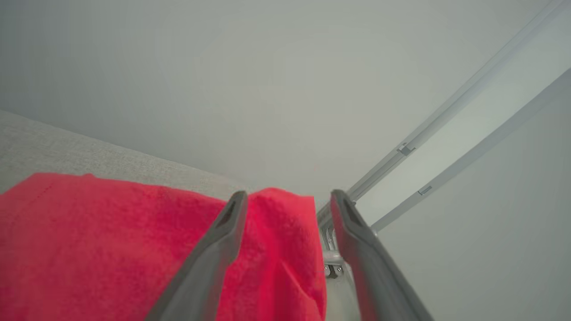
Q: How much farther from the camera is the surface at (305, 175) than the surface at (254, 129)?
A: Along the depth axis, the surface at (305, 175) lies beyond the surface at (254, 129) by 5.3 inches.
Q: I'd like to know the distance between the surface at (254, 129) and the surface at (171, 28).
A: The straight-line distance between the surface at (254, 129) and the surface at (171, 28) is 9.5 inches.
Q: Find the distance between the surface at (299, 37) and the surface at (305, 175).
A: The Euclidean distance from the surface at (299, 37) to the surface at (305, 175) measures 14.2 inches.
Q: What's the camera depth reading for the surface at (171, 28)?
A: Measured from the camera, the surface at (171, 28) is 14.3 inches away.
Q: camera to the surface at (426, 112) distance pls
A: The camera is separated from the surface at (426, 112) by 22.0 inches.
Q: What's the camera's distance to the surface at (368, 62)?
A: As far as I can tell, the surface at (368, 62) is 17.8 inches from the camera.
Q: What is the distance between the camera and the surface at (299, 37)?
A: The distance from the camera to the surface at (299, 37) is 15.9 inches.
